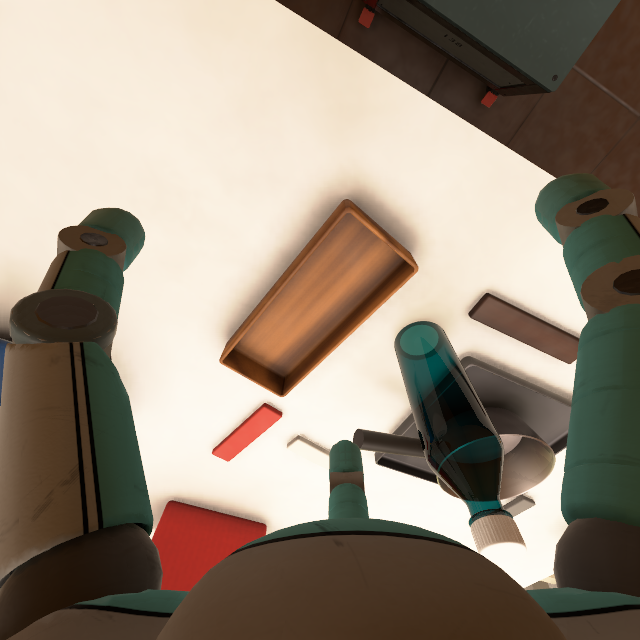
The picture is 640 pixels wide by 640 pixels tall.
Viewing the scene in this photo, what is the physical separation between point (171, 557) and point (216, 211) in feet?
1.777

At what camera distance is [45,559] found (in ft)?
0.163

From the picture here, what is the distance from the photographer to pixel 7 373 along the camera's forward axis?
7.2cm

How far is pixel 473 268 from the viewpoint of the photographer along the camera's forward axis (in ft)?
1.097

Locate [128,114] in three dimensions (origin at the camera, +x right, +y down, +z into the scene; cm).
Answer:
(-15.7, -16.9, 26.8)

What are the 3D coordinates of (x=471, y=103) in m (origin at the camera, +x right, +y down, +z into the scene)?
(0.451, -0.644, 0.970)

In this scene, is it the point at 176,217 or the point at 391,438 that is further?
the point at 391,438

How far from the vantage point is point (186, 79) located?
0.255 metres

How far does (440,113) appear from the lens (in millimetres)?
263

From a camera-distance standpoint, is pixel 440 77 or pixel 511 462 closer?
pixel 511 462

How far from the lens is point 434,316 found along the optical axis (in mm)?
366

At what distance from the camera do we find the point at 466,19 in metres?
0.648

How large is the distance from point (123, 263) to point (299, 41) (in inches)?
8.99

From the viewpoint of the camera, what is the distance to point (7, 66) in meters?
0.253

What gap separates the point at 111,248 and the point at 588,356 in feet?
0.467

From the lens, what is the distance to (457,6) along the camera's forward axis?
63.8 centimetres

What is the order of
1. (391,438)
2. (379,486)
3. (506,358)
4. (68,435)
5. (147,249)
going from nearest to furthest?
(68,435) → (147,249) → (391,438) → (506,358) → (379,486)

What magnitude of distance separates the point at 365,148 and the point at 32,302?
0.873 ft

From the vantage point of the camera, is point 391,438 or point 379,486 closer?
point 391,438

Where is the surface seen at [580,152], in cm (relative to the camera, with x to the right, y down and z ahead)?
(82.5, -53.1, 103.3)

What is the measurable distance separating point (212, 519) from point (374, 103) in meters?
0.666

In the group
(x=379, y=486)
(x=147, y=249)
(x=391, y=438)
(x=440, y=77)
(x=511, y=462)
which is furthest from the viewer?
(x=440, y=77)

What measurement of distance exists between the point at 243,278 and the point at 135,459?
0.954 ft
